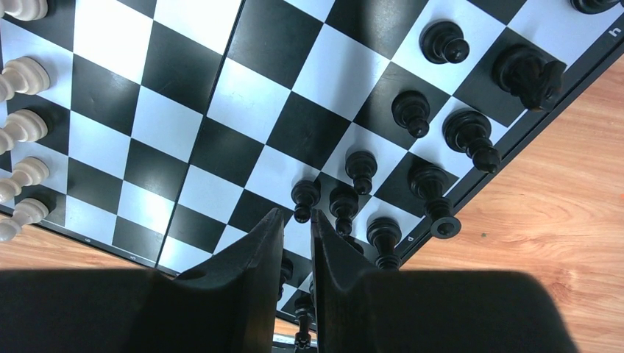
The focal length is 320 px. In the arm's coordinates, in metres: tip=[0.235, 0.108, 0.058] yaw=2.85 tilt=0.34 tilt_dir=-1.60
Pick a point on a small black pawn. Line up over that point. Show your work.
Small black pawn: at (306, 190)
Going straight down, the gripper lands at: (301, 191)
Offset right in the picture ≈ 0.003 m
Offset up in the picture ≈ 0.000 m
Picture right, in the arm's axes = (cos(yaw), sin(yaw)) = (cos(2.85), sin(2.85)) = (-0.958, 0.287)
Picture up, in the arm's axes = (-sin(yaw), cos(yaw)) = (-0.287, -0.958)
Move = offset right × picture right + offset up × picture up = 0.003 × (-0.958, 0.287) + 0.000 × (-0.287, -0.958) = (-0.003, 0.001) m
Goal = tip + move = (0.235, 0.108) + (-0.003, 0.001) = (0.232, 0.109) m
Length of the move = √((-0.003)² + 0.001²) = 0.003 m
Lined up before moving (within 0.02 m)? 0.003 < 0.02, so yes
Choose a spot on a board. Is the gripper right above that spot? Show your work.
Board: at (215, 101)
Going straight down, the gripper lands at: (301, 191)
Offset right in the picture ≈ -0.041 m
Offset up in the picture ≈ 0.046 m
Picture right, in the arm's axes = (cos(yaw), sin(yaw)) = (cos(2.85), sin(2.85)) = (-0.958, 0.287)
Picture up, in the arm's axes = (-sin(yaw), cos(yaw)) = (-0.287, -0.958)
Move = offset right × picture right + offset up × picture up = -0.041 × (-0.958, 0.287) + 0.046 × (-0.287, -0.958) = (0.026, -0.056) m
Goal = tip + move = (0.235, 0.108) + (0.026, -0.056) = (0.261, 0.052) m
Length of the move = √(0.026² + (-0.056)²) = 0.062 m
Lined up (within 0.02 m)? 0.062 ≥ 0.02, so no
